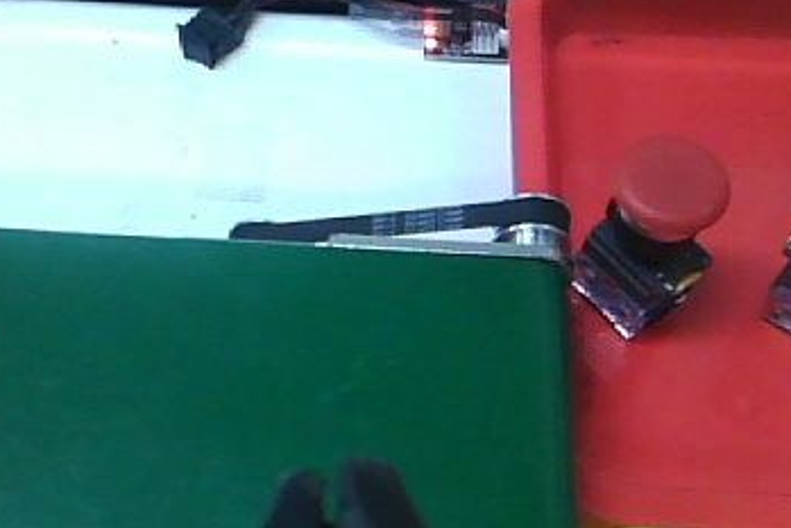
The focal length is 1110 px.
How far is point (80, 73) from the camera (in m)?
0.499
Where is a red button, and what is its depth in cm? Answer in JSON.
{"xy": [674, 186], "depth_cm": 36.5}
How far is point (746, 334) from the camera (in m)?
0.422
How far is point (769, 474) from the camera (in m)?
0.391
